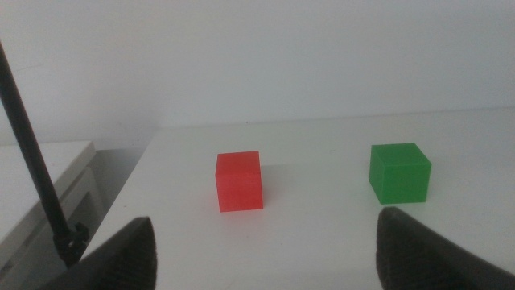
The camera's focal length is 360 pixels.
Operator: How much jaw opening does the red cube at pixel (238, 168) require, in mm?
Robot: Probably around 47 mm.
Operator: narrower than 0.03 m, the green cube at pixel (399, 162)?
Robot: No
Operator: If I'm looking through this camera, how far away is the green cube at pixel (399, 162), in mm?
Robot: It's roughly 389 mm from the lens.
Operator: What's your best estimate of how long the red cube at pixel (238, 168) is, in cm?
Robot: Best guess, 6.7 cm.
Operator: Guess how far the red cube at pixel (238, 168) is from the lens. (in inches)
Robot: 15.7 in.
